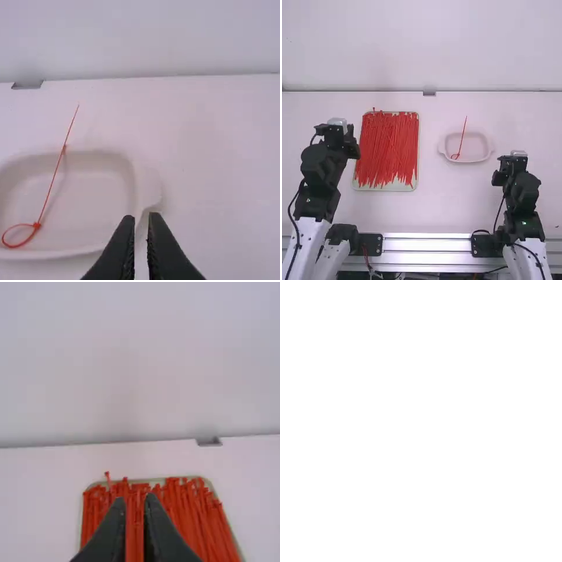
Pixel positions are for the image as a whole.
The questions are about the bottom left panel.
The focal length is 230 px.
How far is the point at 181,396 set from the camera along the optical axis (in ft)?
1.815

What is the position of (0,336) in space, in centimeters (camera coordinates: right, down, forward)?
(-26.6, -16.4, 42.7)

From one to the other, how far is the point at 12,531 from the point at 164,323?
47.6cm

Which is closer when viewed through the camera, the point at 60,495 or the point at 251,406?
the point at 60,495

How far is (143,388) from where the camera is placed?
530 millimetres

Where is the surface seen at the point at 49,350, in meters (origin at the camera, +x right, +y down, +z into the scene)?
(-0.183, -0.144, 0.453)

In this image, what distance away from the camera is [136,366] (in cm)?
49.6

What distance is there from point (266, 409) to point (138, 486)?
0.399 meters

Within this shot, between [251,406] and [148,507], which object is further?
[251,406]

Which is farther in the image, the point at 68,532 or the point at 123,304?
the point at 123,304

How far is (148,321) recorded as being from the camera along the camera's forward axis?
1.458 feet

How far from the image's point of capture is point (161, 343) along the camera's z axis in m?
0.472

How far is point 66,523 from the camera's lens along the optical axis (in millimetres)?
404

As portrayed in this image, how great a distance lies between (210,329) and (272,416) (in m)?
0.319

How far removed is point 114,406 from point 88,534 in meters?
0.284

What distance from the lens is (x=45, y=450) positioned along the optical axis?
0.550 metres

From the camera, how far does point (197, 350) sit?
19.26 inches
